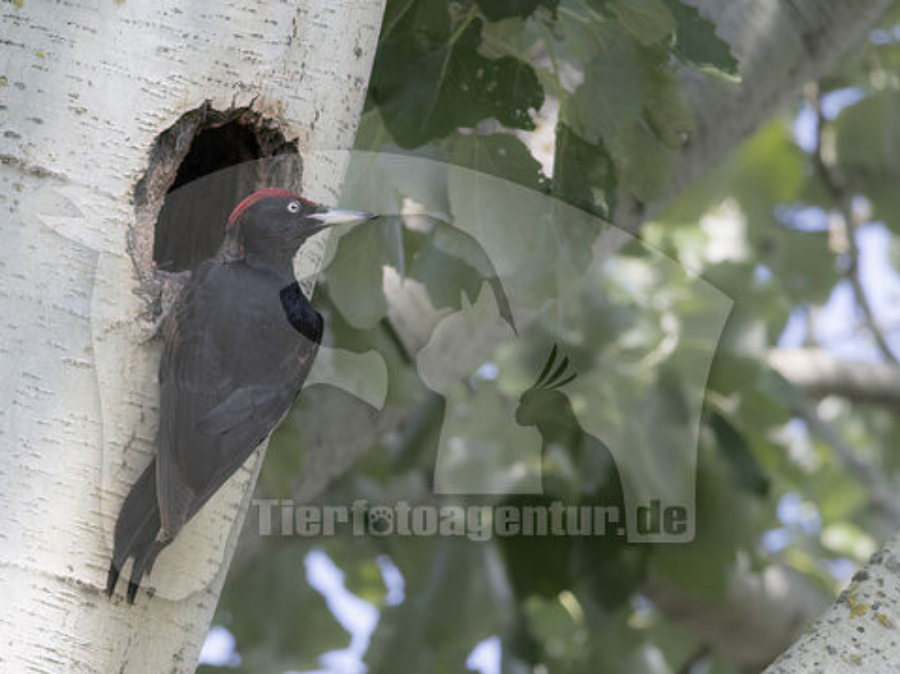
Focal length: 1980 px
1. From where this photo was taken, how far away is the nest hole in tree near column 205, row 183?
A. 3.0 m
B. 1.7 m
B
